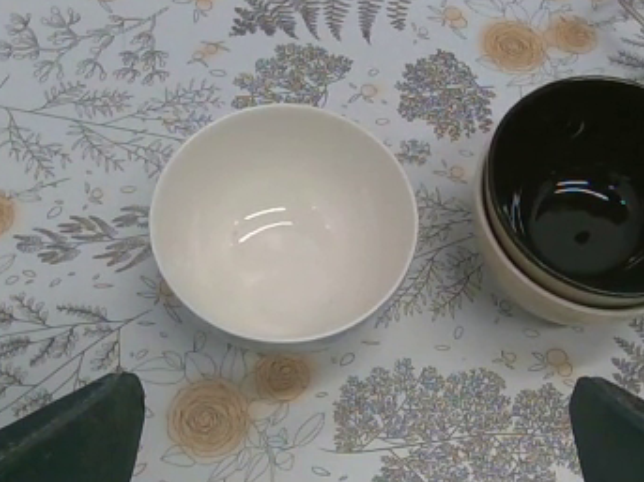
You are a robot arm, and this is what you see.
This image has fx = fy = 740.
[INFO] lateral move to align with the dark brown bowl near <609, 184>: Right by 12.4 centimeters
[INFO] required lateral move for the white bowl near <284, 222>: Left
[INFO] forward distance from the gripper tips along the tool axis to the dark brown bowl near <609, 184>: 20.1 centimeters
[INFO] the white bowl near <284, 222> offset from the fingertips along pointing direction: 18.8 centimeters
